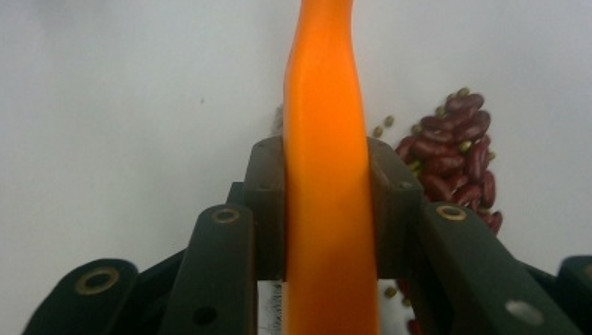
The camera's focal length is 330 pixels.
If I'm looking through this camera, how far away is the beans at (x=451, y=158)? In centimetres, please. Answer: 13.8 centimetres
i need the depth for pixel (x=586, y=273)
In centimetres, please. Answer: 5.7 centimetres
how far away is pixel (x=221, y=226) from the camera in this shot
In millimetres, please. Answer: 70 millimetres
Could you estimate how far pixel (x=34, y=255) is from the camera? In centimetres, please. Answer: 16.0 centimetres
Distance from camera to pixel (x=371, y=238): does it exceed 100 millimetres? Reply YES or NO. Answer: NO
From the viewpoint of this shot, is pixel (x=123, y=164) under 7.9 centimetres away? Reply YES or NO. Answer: NO
